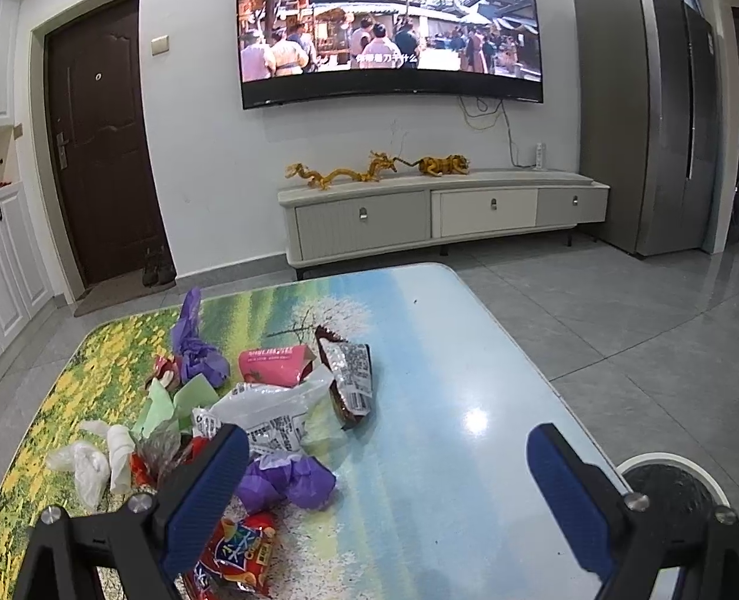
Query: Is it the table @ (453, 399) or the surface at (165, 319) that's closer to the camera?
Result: The table @ (453, 399)
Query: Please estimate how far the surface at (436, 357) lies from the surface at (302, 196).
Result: Approximately 121.7 centimetres
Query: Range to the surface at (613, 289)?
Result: Approximately 137.7 centimetres
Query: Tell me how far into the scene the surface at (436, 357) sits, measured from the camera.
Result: Approximately 34.2 centimetres
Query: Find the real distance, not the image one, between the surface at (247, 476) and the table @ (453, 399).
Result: Approximately 17.5 centimetres
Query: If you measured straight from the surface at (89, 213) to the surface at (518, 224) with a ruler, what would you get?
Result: Approximately 266.8 centimetres
